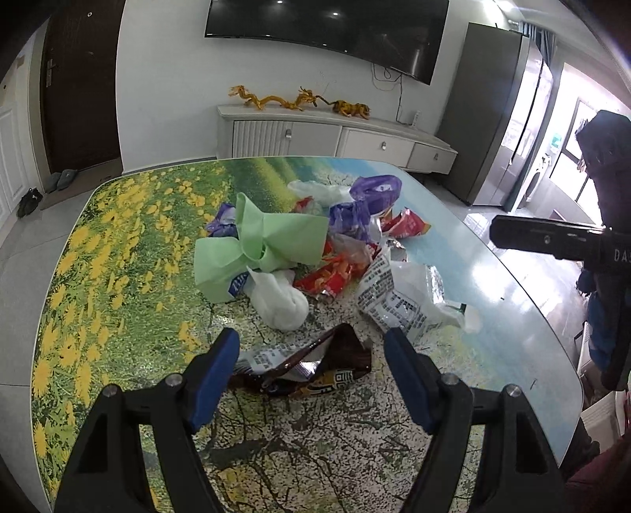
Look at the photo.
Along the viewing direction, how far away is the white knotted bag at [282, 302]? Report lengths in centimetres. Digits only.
13.7
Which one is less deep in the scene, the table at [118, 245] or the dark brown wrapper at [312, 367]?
dark brown wrapper
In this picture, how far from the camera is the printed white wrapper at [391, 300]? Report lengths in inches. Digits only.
6.8
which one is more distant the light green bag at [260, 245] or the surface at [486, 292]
surface at [486, 292]
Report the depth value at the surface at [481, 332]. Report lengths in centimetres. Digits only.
19.5
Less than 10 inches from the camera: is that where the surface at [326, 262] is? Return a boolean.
true
